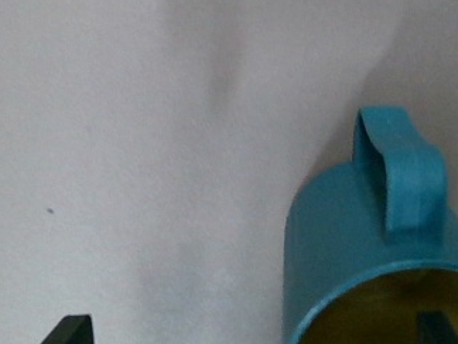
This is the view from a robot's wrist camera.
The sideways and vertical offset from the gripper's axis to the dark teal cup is 1.4 inches to the right and 0.8 inches up.
